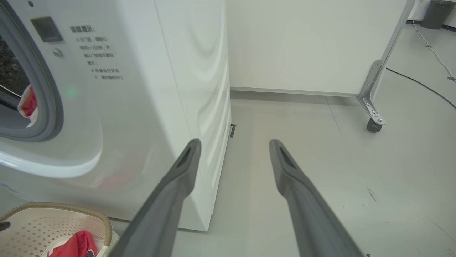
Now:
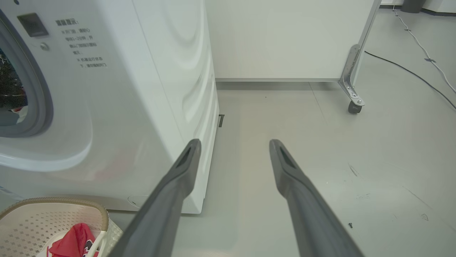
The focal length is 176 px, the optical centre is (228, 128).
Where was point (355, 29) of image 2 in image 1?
[378, 44]
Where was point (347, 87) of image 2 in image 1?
[367, 104]
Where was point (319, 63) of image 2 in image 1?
[337, 77]
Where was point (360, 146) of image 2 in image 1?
[380, 168]
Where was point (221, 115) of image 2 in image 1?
[232, 125]
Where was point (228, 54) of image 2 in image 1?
[244, 64]
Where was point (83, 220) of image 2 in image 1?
[85, 227]
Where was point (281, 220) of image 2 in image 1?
[293, 245]
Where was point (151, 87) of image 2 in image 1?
[169, 101]
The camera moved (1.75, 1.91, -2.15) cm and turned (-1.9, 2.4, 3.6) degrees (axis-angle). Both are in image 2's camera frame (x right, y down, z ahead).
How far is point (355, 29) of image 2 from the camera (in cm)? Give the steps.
Match in image 1: (378, 44)
Lens distortion: too large to triangulate
Depth ~ 67.2 cm
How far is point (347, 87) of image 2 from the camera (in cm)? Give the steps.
Match in image 1: (367, 104)
Lens distortion: small
With the camera's turn undone = (367, 104) rotated by (1.9, -2.4, -3.6) degrees = (354, 91)
Parallax in x = 354 - 347 = 7 px, too small to triangulate
Depth ~ 77.5 cm
